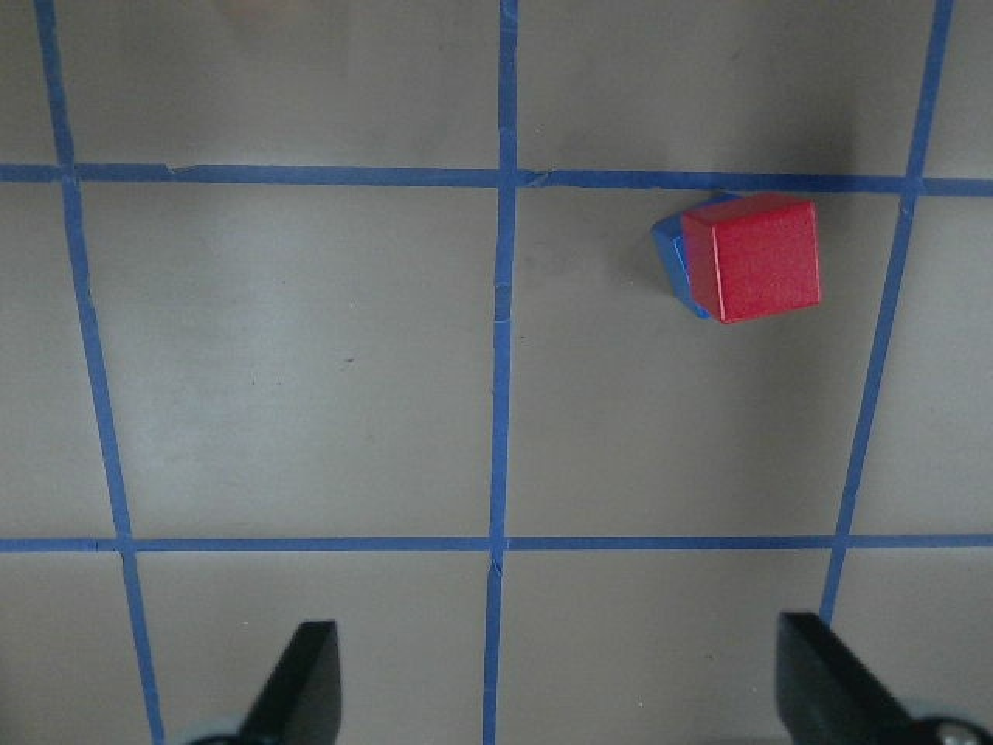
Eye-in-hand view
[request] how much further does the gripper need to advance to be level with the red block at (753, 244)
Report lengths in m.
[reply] 0.182
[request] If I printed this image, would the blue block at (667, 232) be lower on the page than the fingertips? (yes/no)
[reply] no
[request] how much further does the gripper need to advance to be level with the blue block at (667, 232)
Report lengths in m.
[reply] 0.250
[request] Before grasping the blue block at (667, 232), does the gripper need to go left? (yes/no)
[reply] no
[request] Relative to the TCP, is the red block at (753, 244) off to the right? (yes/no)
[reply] yes
